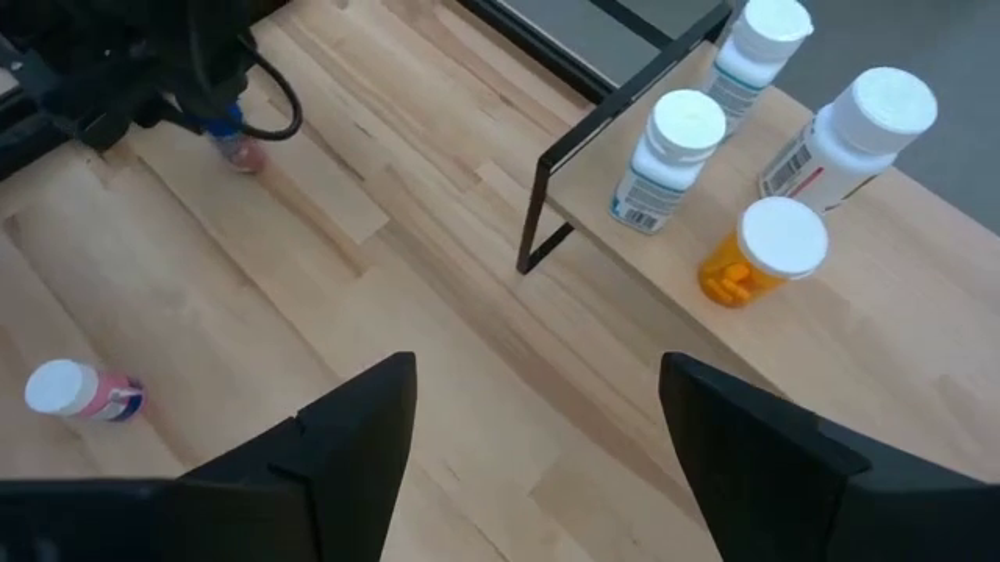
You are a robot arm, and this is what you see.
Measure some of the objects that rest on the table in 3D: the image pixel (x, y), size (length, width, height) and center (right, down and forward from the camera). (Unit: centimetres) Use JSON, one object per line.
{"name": "pink bottle with white cap", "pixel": [63, 387], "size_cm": [4.1, 3.7, 7.9], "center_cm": [-31.6, 9.0, 39.1]}

